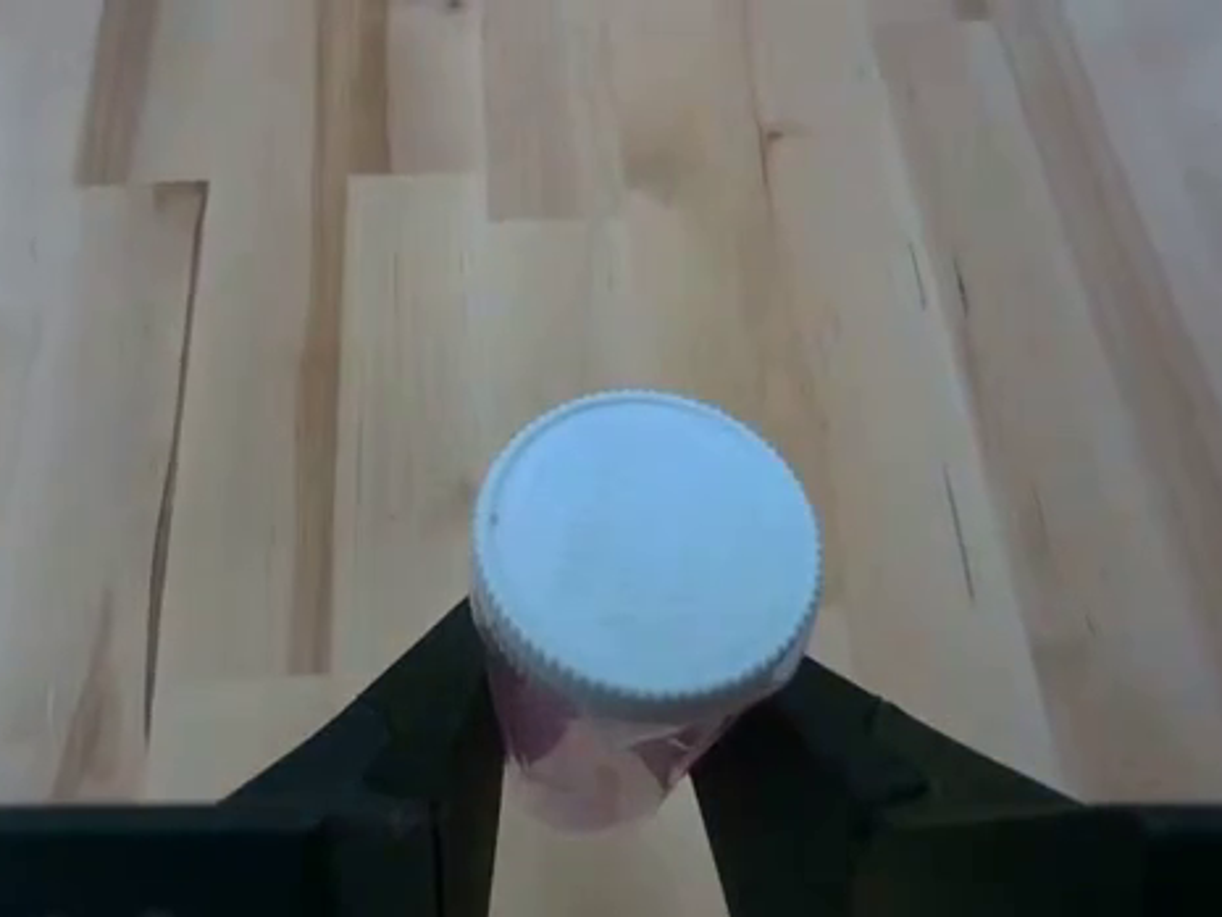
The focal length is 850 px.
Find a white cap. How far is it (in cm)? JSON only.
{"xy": [647, 529], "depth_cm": 6.9}
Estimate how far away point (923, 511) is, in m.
0.227
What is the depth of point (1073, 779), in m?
0.203
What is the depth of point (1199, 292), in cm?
25.2
